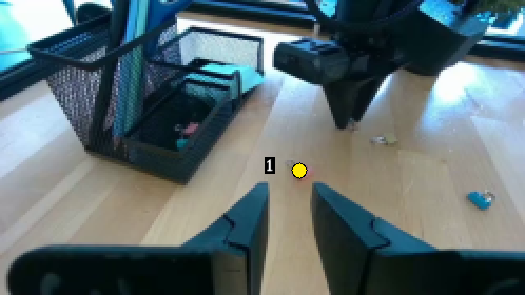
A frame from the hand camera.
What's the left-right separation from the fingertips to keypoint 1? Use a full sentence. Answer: Laterally, keypoint 1 lies away from the gripper tips by 0.02 m right.
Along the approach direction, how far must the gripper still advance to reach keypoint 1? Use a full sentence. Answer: The remaining forward travel before the fingers are even with keypoint 1 is 0.13 m.
